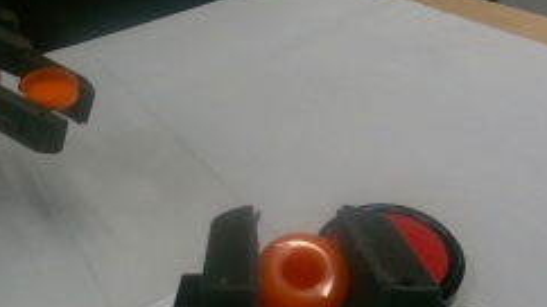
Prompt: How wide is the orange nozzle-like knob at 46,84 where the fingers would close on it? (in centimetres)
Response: 2.6 cm

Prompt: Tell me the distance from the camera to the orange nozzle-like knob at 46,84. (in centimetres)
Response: 23.9 cm

